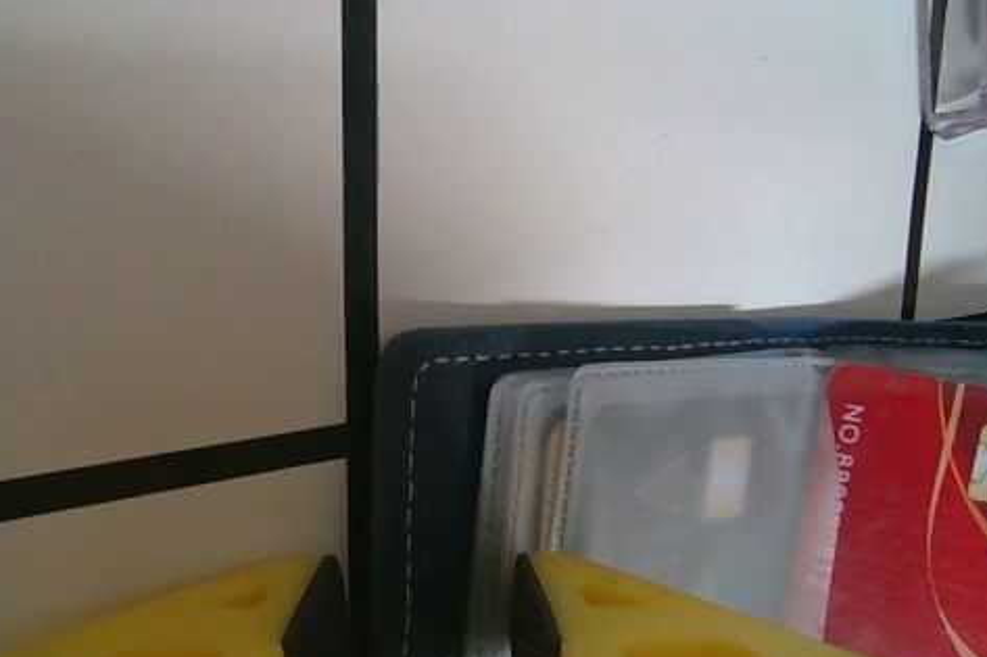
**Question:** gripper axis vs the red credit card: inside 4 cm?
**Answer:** no

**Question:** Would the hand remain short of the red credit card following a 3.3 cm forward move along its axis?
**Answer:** no

